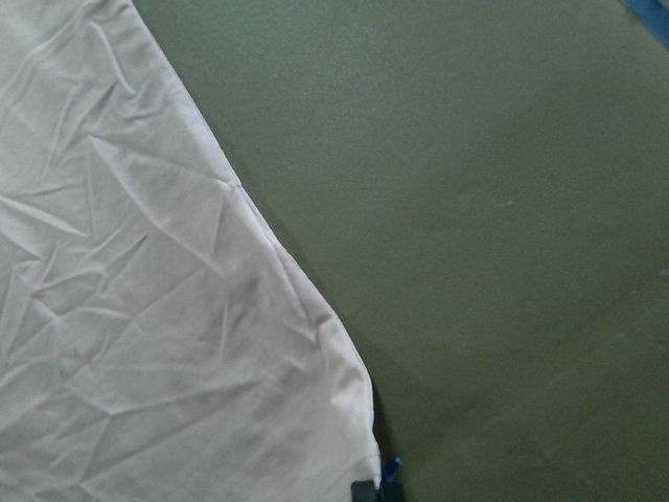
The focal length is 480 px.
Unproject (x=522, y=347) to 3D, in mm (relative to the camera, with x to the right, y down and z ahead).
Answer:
(69, 36, 178)

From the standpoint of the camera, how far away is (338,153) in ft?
0.669

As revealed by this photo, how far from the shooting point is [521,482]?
17.2cm

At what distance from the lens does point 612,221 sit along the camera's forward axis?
178mm

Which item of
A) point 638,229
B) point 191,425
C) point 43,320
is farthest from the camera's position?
point 43,320

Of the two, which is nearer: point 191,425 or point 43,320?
point 191,425

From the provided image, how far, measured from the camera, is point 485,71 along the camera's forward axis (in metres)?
0.196

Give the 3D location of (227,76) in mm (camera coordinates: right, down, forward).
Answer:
(-49, -78, 219)

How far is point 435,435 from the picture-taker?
0.180 metres

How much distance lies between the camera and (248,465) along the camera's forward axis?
0.192 m

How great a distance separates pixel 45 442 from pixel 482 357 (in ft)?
0.624

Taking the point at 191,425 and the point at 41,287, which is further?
the point at 41,287

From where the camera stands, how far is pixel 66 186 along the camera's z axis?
0.228m

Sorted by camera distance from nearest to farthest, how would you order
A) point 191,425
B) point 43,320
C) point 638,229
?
point 638,229, point 191,425, point 43,320

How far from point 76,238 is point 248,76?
0.108 meters

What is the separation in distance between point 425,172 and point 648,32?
3.91 inches

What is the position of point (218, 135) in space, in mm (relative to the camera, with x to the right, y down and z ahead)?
(-52, -51, 216)

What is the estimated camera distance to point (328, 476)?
185mm

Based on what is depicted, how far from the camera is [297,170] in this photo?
20.6 cm

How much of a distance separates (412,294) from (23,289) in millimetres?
179

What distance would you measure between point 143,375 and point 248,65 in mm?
144

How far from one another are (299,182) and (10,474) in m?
0.181
